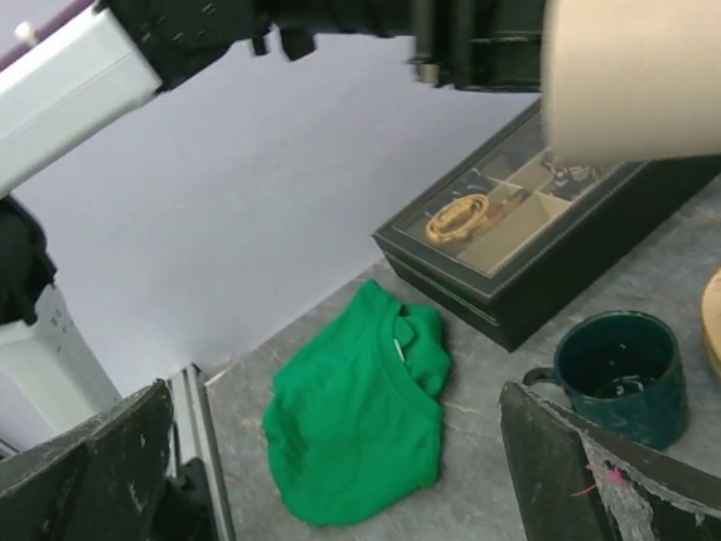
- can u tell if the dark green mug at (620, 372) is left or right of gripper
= right
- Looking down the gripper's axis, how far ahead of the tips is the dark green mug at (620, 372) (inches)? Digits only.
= 8.2
